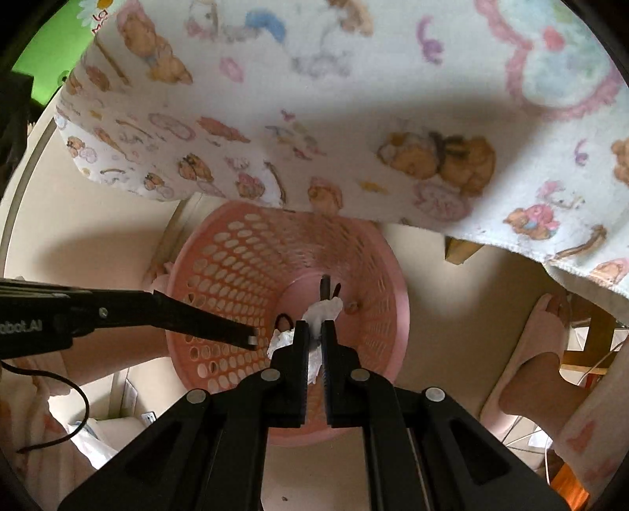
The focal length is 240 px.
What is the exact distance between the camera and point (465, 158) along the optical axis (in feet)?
0.17

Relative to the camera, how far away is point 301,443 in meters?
0.17

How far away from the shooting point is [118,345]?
0.869 ft

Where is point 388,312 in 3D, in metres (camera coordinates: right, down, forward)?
(0.066, 0.043, 0.208)

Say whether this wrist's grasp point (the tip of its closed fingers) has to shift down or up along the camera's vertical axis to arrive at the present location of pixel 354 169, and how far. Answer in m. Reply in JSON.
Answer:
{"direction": "up", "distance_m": 0.074}

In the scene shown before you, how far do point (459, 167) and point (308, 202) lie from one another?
10.3 centimetres

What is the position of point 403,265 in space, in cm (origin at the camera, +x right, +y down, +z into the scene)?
(14.7, 0.0, 38.2)

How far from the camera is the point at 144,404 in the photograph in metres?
0.46

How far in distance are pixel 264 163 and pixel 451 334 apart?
37.6cm

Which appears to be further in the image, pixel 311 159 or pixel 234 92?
pixel 311 159

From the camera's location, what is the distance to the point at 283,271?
39.7 cm

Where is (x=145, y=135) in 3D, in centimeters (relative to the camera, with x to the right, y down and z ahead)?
(-12.2, -9.3, 12.3)

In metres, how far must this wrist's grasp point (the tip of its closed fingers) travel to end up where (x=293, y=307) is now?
0.30

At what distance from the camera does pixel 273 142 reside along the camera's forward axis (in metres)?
0.09

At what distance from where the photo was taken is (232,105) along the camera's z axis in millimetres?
71

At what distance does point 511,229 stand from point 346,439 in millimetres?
417

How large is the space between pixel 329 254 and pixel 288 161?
250 mm

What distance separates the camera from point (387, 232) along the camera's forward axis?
1.310 feet

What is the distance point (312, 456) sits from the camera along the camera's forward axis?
346 millimetres

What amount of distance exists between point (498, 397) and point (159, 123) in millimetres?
554

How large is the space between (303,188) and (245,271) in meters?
0.22

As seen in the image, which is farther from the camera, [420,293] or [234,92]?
[420,293]

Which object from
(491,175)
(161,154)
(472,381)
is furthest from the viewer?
(472,381)

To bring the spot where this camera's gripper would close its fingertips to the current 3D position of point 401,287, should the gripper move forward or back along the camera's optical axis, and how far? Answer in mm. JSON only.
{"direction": "forward", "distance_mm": 52}

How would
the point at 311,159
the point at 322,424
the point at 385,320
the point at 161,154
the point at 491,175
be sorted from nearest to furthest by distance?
the point at 491,175 → the point at 311,159 → the point at 161,154 → the point at 322,424 → the point at 385,320

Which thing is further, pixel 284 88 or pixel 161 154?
pixel 161 154

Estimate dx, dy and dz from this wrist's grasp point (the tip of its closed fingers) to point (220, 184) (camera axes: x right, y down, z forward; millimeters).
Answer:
(-72, -96, 35)
